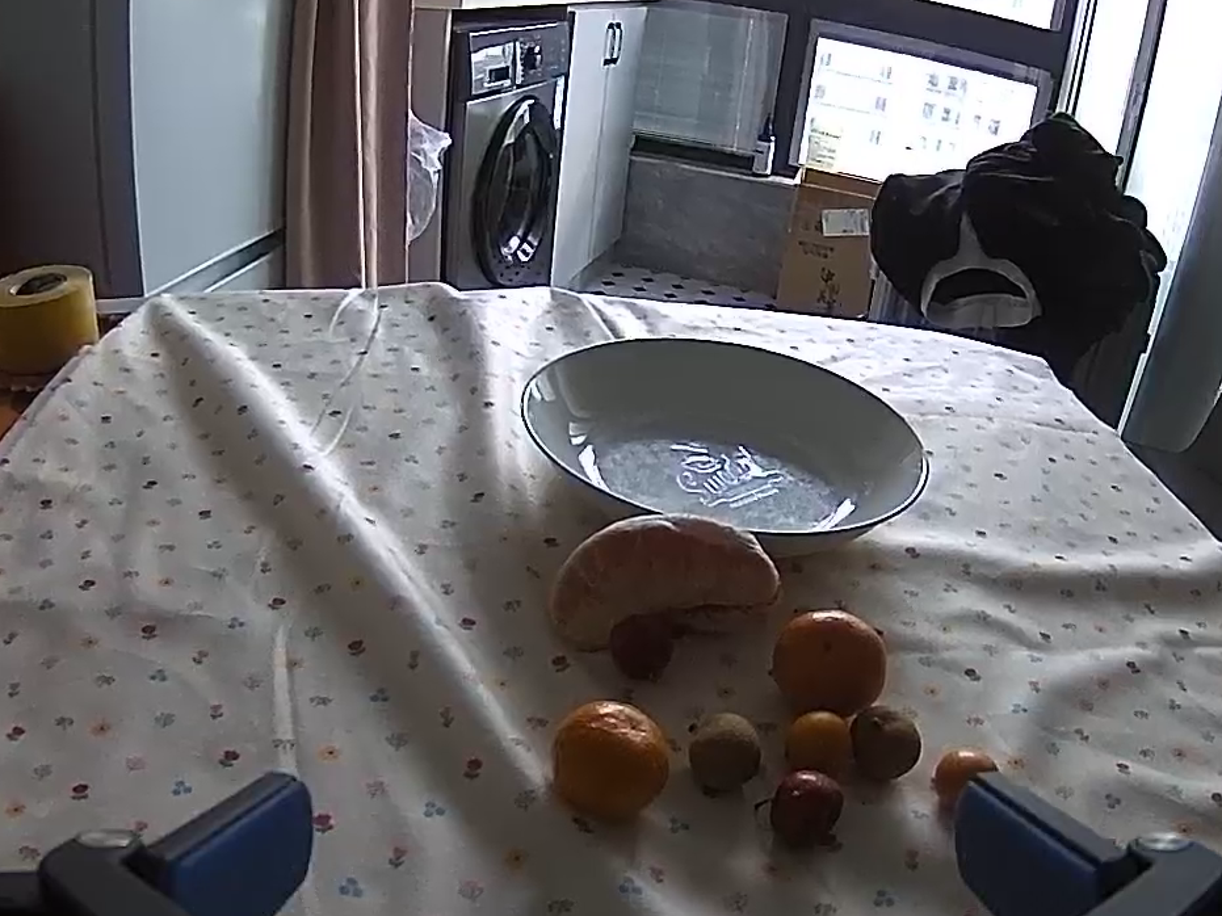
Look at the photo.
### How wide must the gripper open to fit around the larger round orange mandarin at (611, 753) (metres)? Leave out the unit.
0.038

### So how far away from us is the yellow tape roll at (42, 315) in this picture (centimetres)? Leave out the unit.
54.0

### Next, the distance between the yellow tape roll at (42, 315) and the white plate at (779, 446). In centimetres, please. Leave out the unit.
47.7

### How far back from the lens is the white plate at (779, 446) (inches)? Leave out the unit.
21.4

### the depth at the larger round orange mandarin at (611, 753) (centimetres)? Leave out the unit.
31.0

